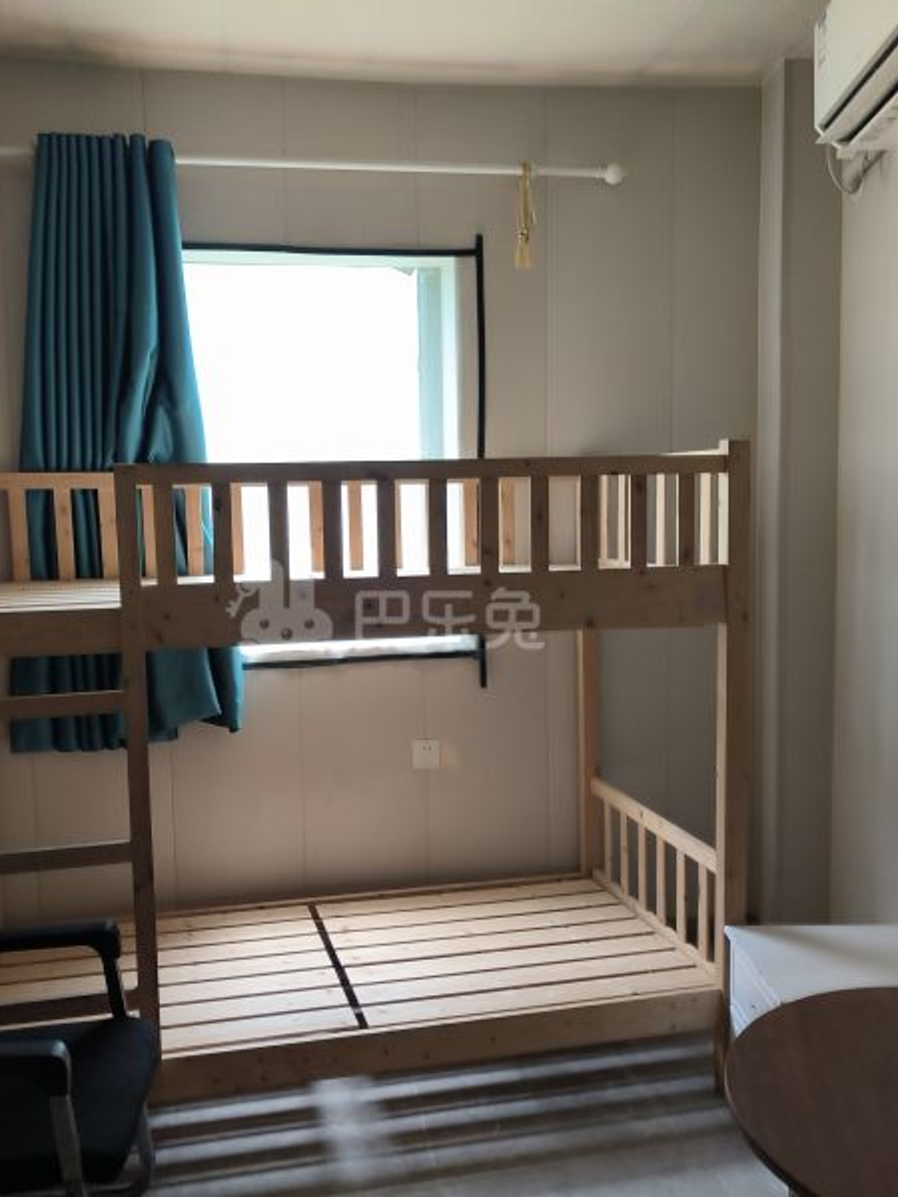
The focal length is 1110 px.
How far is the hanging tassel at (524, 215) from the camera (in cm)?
349.4
